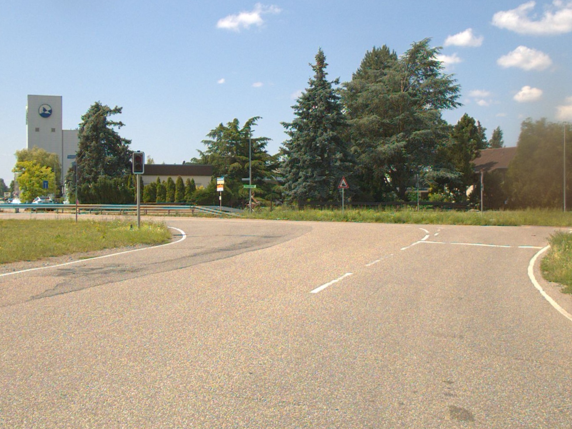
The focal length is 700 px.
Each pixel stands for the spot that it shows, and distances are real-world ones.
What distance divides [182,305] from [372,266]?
6540 millimetres

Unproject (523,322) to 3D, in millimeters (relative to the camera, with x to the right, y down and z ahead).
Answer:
(2961, 1284, 9006)

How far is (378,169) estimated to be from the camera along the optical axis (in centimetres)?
6936

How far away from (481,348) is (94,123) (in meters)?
63.5

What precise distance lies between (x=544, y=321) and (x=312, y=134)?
5617 cm

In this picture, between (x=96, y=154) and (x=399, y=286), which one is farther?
(x=96, y=154)

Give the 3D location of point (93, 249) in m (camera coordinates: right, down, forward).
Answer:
(-5.18, 0.91, 18.72)

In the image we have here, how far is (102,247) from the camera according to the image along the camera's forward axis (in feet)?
62.5

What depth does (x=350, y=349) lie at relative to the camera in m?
7.17

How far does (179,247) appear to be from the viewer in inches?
766

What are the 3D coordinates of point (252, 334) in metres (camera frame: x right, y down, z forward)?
(-0.37, 1.24, 7.69)

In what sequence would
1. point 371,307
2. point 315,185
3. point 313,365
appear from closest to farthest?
point 313,365
point 371,307
point 315,185

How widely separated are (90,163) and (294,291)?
59.0m

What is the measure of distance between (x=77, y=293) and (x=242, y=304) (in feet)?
8.26

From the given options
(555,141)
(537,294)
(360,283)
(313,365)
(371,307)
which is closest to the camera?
(313,365)

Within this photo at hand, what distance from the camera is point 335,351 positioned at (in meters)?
7.04

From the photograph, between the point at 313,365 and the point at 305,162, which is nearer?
the point at 313,365

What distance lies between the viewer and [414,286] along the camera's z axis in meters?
12.0

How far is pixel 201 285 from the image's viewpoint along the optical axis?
11597 millimetres

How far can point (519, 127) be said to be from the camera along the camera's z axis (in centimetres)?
7294

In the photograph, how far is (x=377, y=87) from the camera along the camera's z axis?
2768 inches

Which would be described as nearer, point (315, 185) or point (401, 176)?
point (315, 185)

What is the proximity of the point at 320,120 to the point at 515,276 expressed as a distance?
53.7 meters
